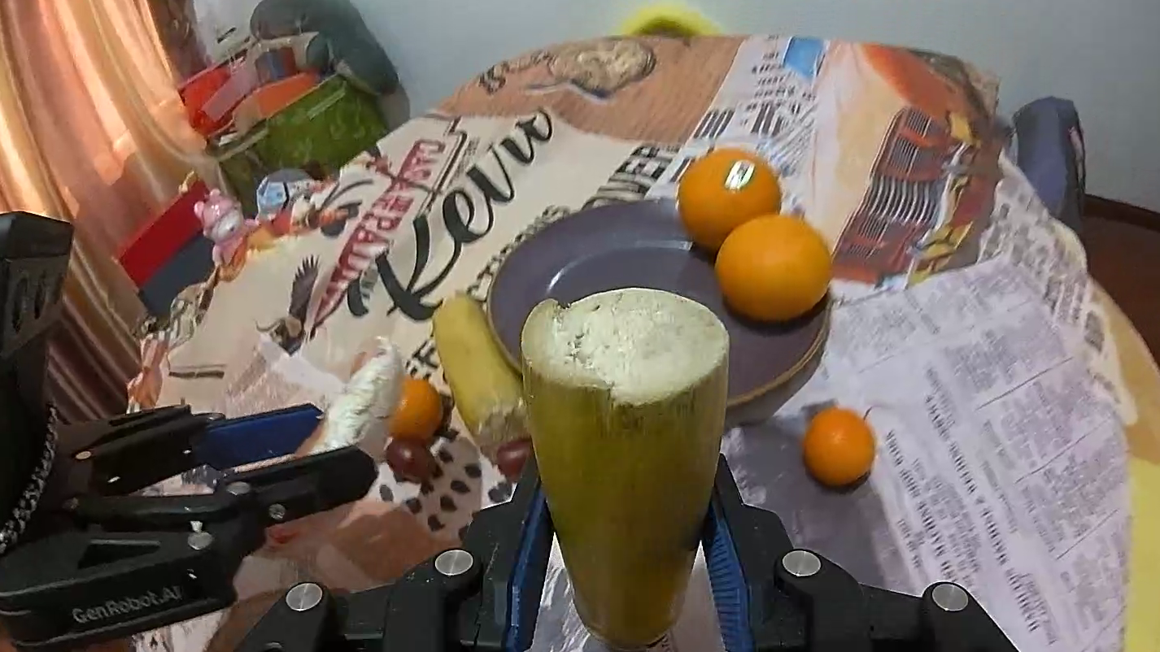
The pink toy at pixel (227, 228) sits 75.5 centimetres from the camera.
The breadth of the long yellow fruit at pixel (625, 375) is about 2.9 centimetres.
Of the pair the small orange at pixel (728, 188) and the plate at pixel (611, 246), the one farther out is the plate.
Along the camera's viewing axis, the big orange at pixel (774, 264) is 25.0 centimetres out.
